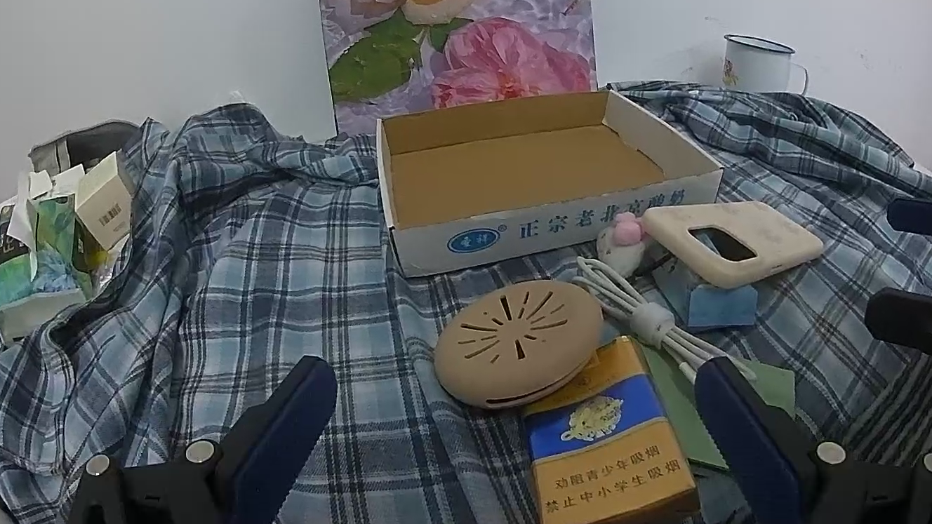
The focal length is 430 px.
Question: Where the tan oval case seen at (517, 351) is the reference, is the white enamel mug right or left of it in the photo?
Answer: Right

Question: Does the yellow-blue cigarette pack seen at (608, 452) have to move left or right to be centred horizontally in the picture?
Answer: Left

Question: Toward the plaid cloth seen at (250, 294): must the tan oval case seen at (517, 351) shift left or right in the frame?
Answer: Left

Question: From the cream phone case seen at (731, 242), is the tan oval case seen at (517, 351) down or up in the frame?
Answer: Down

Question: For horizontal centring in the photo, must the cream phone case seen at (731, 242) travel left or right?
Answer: Left

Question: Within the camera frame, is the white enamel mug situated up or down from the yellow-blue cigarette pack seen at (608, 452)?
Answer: Up

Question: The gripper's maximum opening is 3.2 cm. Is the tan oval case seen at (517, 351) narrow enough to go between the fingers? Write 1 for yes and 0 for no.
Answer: 0

